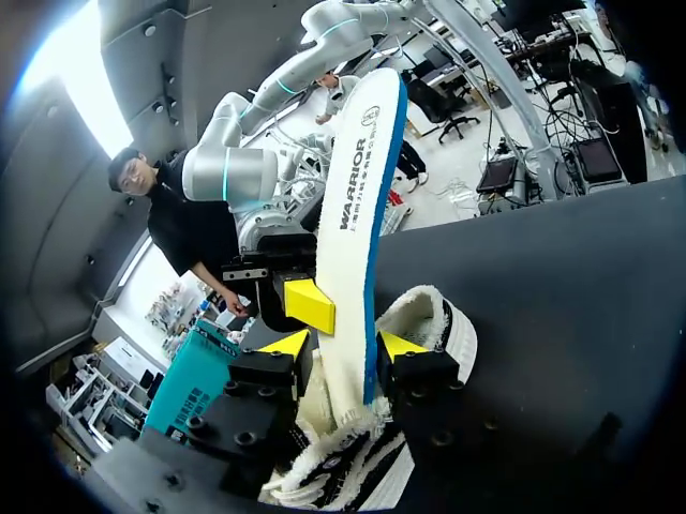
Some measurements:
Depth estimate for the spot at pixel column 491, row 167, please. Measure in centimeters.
The depth is 91.0 cm.
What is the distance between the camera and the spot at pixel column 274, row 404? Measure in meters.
0.064 m or so.
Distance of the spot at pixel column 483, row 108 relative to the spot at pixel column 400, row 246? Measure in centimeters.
roughly 355.8 cm
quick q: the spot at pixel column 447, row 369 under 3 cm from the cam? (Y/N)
N.
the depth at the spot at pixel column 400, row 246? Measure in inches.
Maybe 12.7 in.
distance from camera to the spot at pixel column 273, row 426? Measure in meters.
Roughly 0.054 m.
